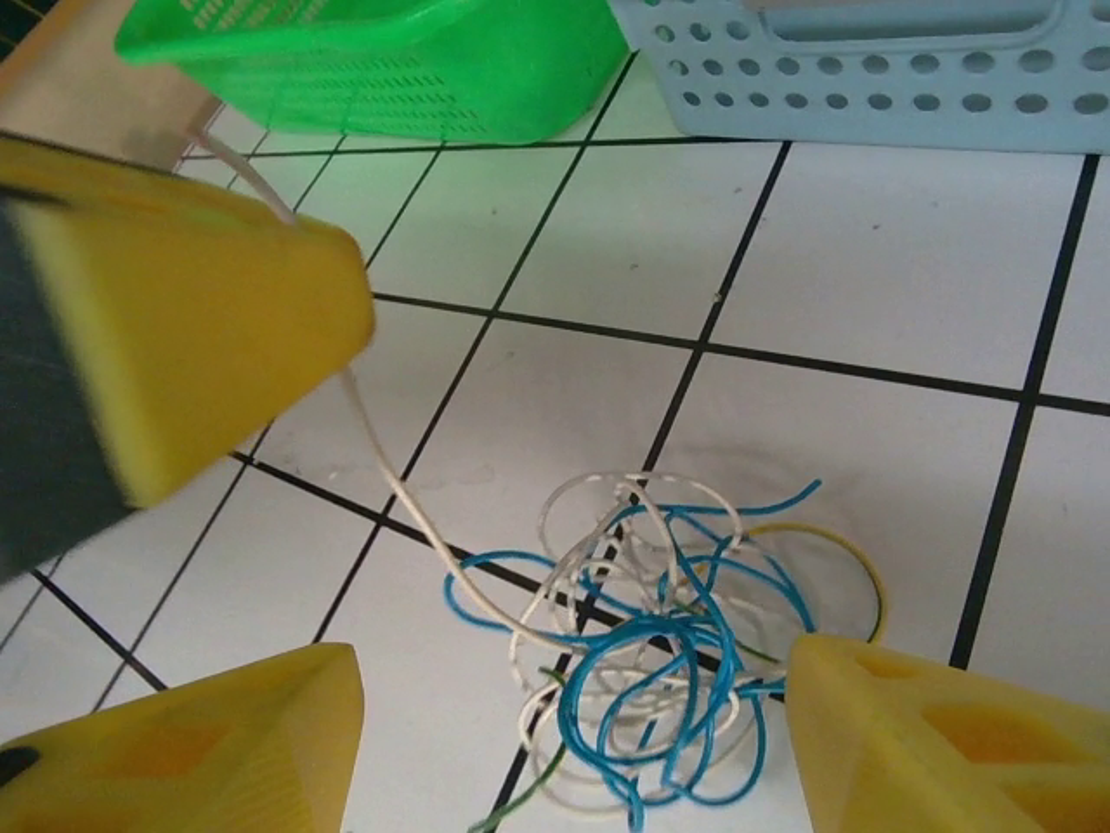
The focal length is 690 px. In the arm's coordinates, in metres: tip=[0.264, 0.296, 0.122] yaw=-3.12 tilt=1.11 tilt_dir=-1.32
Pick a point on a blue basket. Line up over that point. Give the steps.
Blue basket: at (933, 73)
Where the gripper would land: (754, 772)
Offset right in the image: about 0.097 m
Offset up in the image: about 0.182 m
Image right, in the arm's axes = (cos(yaw), sin(yaw)) = (cos(-3.12), sin(-3.12)) = (-1.000, -0.022)
Image up, in the arm's axes = (-sin(yaw), cos(yaw)) = (0.022, -1.000)
Move = offset right * image right + offset up * image up = 0.097 * (-1.000, -0.022) + 0.182 * (0.022, -1.000) = (-0.093, -0.184) m
Target = tip + move = (0.264, 0.296) + (-0.093, -0.184) = (0.171, 0.112) m
Length of the move = sqrt((-0.093)^2 + (-0.184)^2) = 0.206 m
Lined up already (within 0.02 m)? 0.206 >= 0.02, so no
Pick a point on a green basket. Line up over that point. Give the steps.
Green basket: at (457, 70)
Where the gripper would land: (754, 772)
Offset right in the image: about -0.063 m
Offset up in the image: about 0.264 m
Image right, in the arm's axes = (cos(yaw), sin(yaw)) = (cos(-3.12), sin(-3.12)) = (-1.000, -0.022)
Image up, in the arm's axes = (-sin(yaw), cos(yaw)) = (0.022, -1.000)
Move = offset right * image right + offset up * image up = -0.063 * (-1.000, -0.022) + 0.264 * (0.022, -1.000) = (0.069, -0.263) m
Target = tip + move = (0.264, 0.296) + (0.069, -0.263) = (0.333, 0.033) m
Length of the move = sqrt(0.069^2 + (-0.263)^2) = 0.272 m
Lined up already (within 0.02 m)? 0.272 >= 0.02, so no
